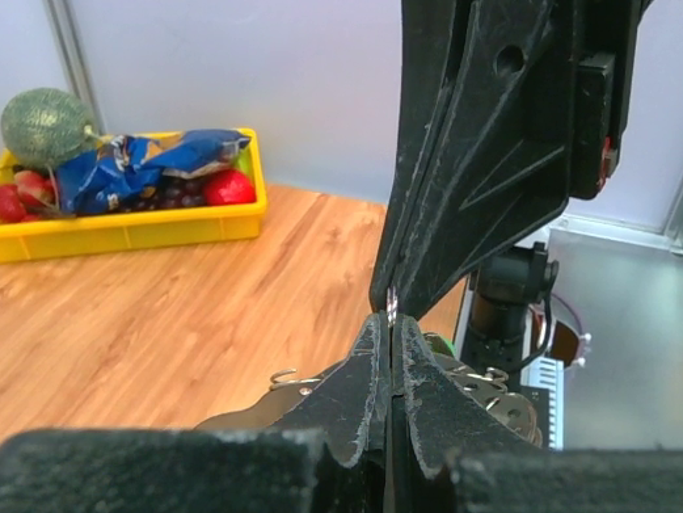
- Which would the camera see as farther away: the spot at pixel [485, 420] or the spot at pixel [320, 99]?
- The spot at pixel [320, 99]
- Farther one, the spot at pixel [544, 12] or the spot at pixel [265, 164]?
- The spot at pixel [265, 164]
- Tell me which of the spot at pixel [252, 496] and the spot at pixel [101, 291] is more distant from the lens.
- The spot at pixel [101, 291]
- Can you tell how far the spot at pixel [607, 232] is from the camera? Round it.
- Around 0.85 m
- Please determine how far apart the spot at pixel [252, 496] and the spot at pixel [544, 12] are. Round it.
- Around 0.15 m
